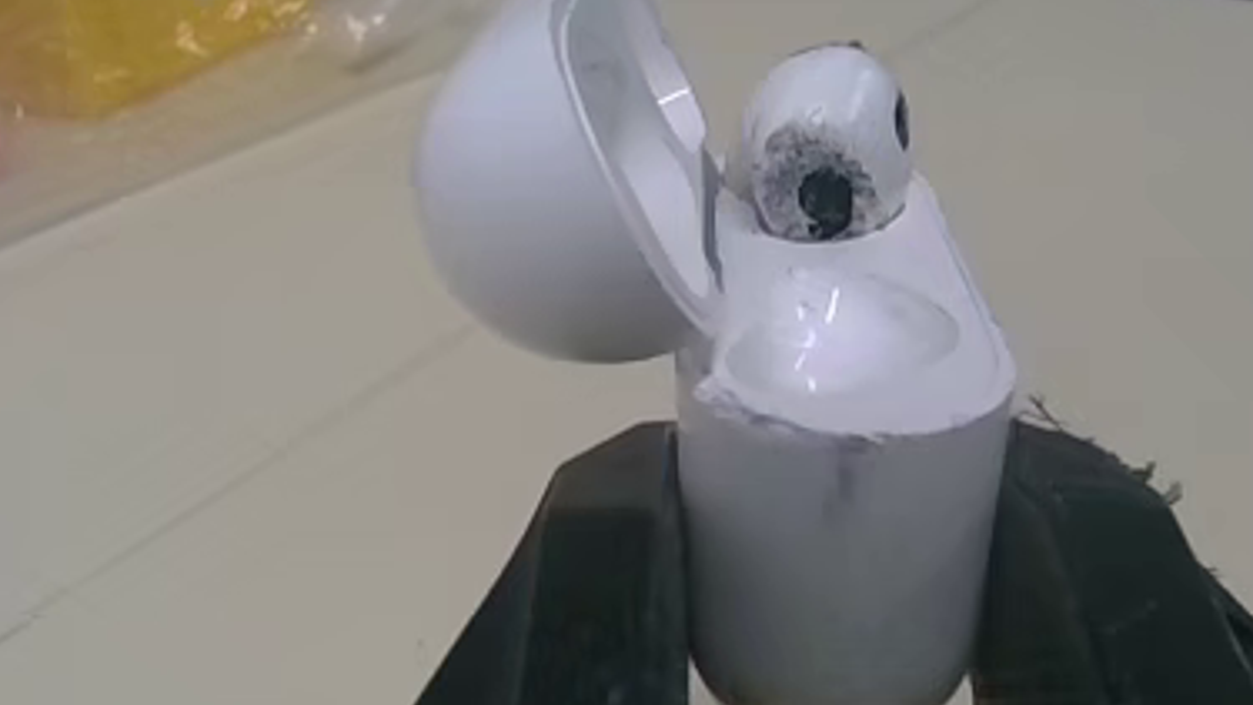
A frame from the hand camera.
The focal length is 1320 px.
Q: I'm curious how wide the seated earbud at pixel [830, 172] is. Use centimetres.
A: 1.0cm
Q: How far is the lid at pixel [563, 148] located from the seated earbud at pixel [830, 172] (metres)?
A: 0.018m
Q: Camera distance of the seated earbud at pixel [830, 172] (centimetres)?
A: 8.1cm
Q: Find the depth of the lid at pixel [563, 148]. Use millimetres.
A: 71mm
